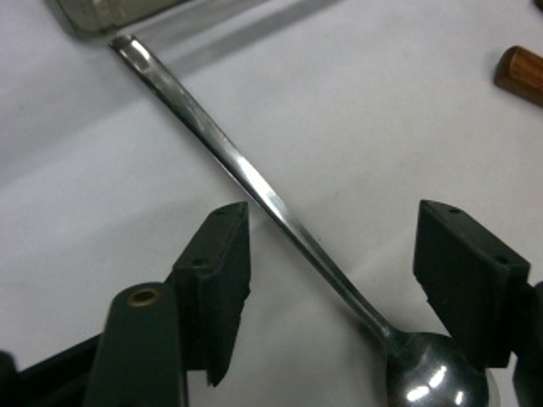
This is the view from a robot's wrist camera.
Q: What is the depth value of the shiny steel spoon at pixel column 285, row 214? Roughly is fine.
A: 124 millimeters
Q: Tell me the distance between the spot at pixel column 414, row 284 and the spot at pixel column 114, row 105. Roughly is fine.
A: 118 millimeters
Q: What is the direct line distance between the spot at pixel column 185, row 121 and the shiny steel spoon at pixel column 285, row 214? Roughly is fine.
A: 46 millimeters
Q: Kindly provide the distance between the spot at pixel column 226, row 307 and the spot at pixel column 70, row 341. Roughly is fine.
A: 64 millimeters
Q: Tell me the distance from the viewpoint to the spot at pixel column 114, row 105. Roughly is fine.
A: 127 millimeters
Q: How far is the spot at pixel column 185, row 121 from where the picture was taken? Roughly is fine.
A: 127 millimeters
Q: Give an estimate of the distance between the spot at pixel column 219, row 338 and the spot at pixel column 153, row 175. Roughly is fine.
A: 70 millimeters
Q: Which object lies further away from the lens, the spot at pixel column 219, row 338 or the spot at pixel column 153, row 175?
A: the spot at pixel column 153, row 175
